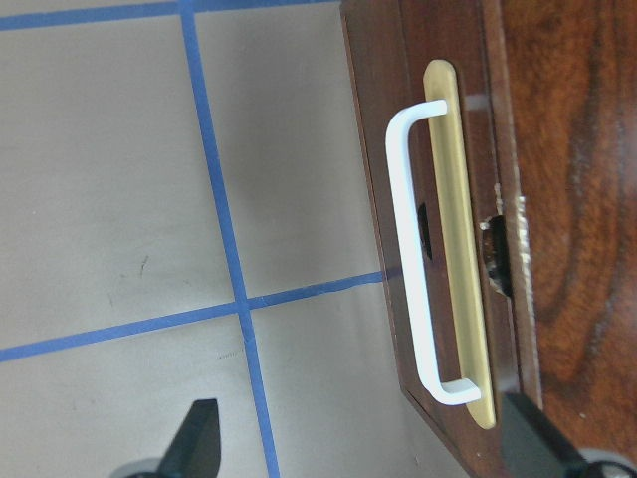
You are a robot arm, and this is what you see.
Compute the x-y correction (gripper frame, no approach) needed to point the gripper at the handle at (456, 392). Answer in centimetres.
right: 6.2, down: 3.8
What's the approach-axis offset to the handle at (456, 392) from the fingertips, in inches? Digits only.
3.7
